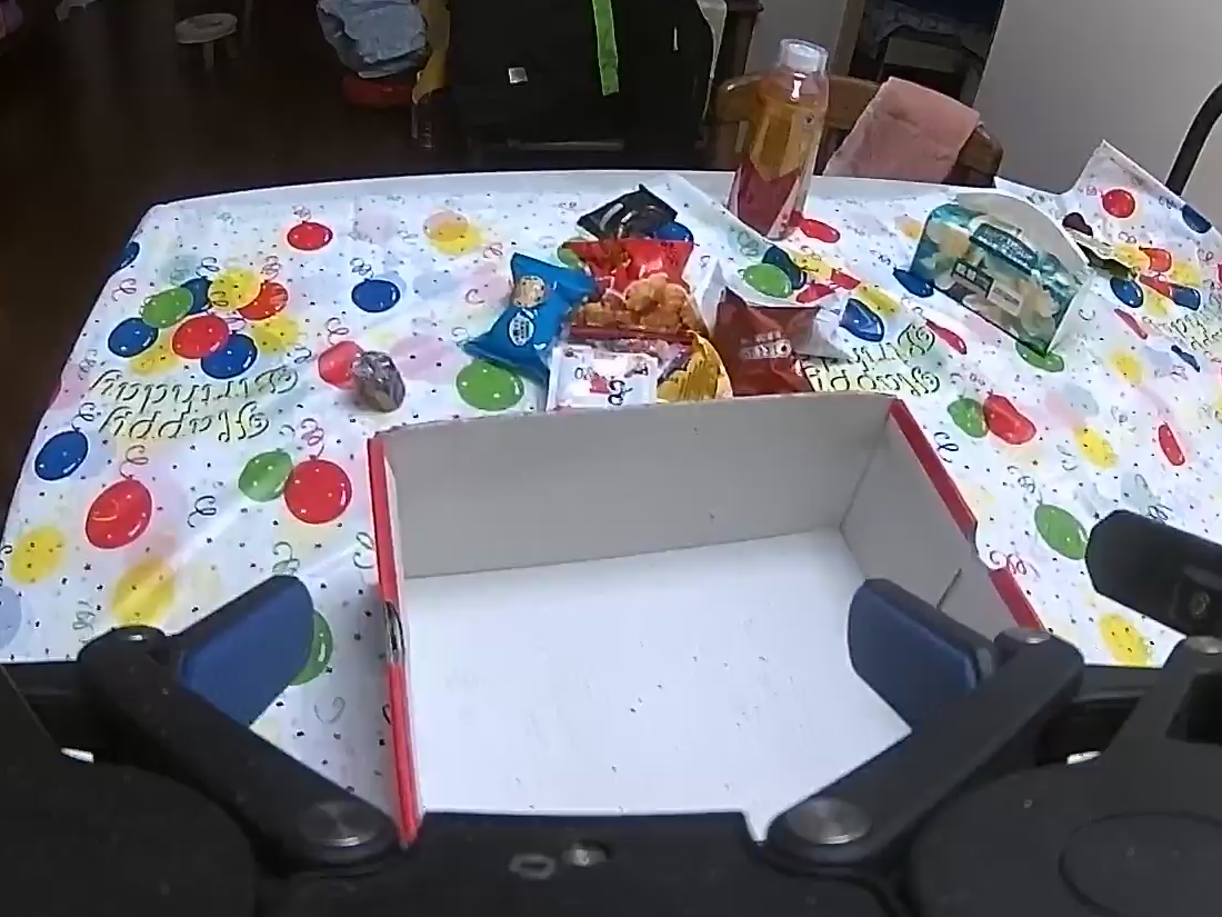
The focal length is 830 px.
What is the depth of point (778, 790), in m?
0.361
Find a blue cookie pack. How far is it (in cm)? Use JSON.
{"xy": [544, 289], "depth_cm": 57.6}
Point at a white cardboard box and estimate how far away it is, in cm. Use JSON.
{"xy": [618, 599], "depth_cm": 44.1}
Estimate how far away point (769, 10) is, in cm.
221.8
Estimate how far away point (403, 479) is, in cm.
38.9
